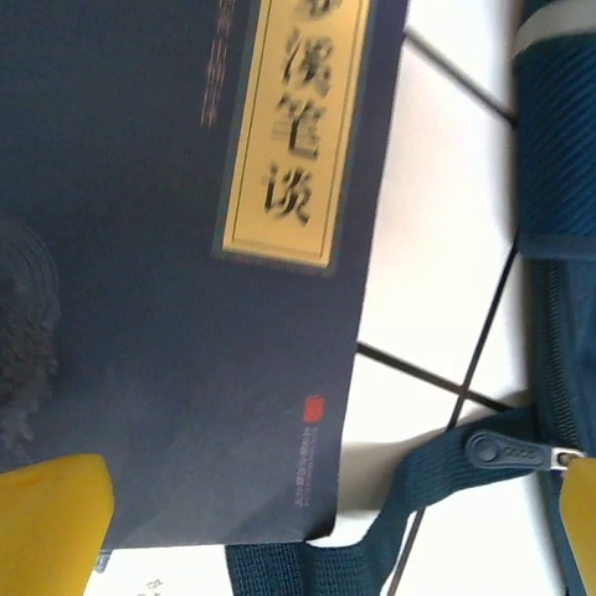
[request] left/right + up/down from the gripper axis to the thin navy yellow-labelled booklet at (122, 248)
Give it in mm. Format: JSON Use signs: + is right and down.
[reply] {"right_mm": -52, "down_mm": -31}
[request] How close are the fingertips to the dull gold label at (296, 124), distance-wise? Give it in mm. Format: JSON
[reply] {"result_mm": 92}
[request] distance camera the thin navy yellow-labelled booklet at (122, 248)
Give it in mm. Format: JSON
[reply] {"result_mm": 117}
